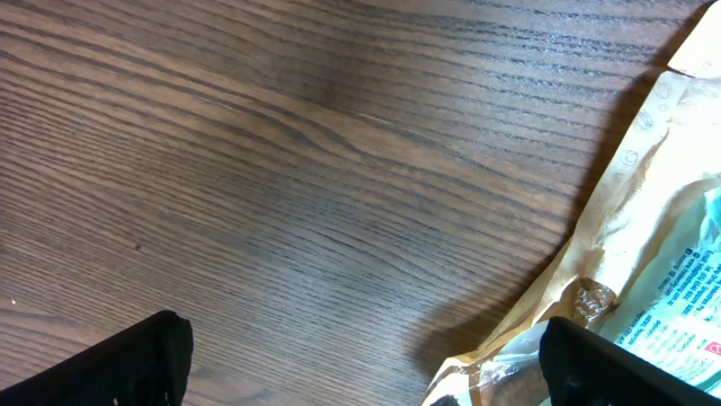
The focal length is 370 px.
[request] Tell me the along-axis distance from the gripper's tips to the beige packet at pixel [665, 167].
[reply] Approximately 0.049 meters.
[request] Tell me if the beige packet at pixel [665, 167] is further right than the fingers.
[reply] Yes.
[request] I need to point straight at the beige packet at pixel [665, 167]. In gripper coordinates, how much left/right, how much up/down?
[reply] Right 0.107 meters; up 0.028 meters.
